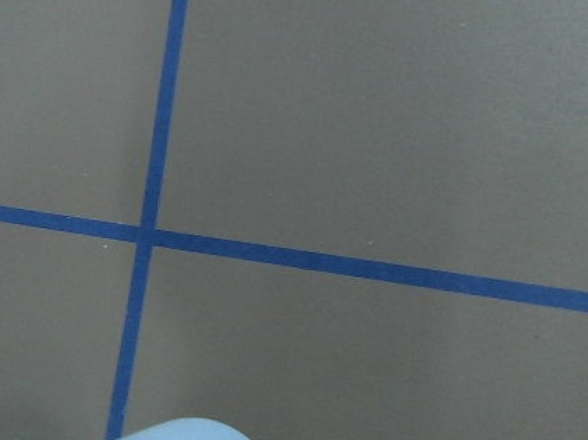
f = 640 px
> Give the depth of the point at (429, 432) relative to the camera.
33.8 centimeters
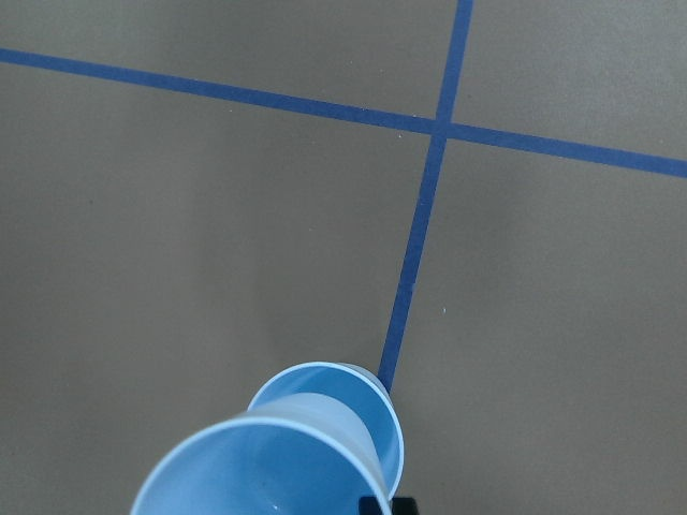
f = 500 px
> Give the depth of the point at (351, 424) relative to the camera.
21.4 centimeters
